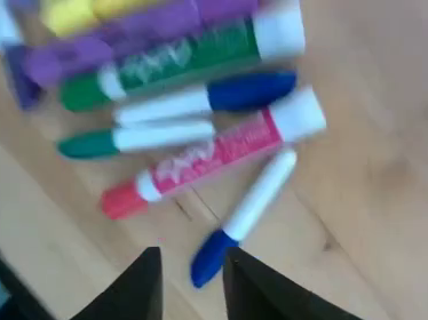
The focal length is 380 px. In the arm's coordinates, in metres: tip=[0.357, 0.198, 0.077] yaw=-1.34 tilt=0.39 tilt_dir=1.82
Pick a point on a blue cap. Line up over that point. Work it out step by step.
Blue cap: pixel (213, 256)
Where the gripper would land: (251, 186)
Error right in the picture ≈ -0.016 m
Error up in the picture ≈ -0.040 m
Picture right, in the arm's axes = (cos(yaw), sin(yaw)) = (cos(-1.34), sin(-1.34)) = (0.229, -0.973)
Picture up, in the arm's axes = (-sin(yaw), cos(yaw)) = (0.973, 0.229)
Move = error right × picture right + error up × picture up = -0.016 × (0.229, -0.973) + (-0.040) × (0.973, 0.229) = (-0.043, 0.006) m
Goal = tip + move = (0.357, 0.198) + (-0.043, 0.006) = (0.314, 0.204) m
Length of the move = √((-0.043)² + 0.006²) = 0.043 m
Already lined up (within 0.02 m)? 0.043 ≥ 0.02, so no
